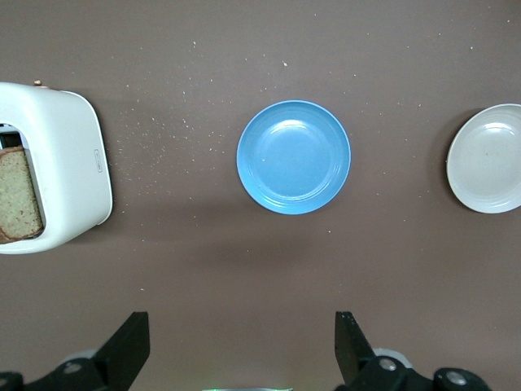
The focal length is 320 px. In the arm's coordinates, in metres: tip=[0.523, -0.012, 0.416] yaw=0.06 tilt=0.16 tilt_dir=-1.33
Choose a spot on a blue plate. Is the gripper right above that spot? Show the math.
Blue plate: pixel (294, 151)
Where the gripper would land: (250, 178)
Error right in the image ~ 0.079 m
Error up in the image ~ 0.046 m
Image right, in the arm's axes = (cos(yaw), sin(yaw)) = (cos(0.06), sin(0.06)) = (0.998, 0.060)
Image up, in the arm's axes = (-sin(yaw), cos(yaw)) = (-0.060, 0.998)
Move = error right * image right + error up * image up = 0.079 * (0.998, 0.060) + 0.046 * (-0.060, 0.998) = (0.076, 0.051) m
New position = tip + move = (0.523, -0.012) + (0.076, 0.051) = (0.599, 0.039) m
Distance to move = sqrt(0.076**2 + 0.051**2) = 0.092 m
Lined up (within 0.02 m)? 0.092 >= 0.02, so no
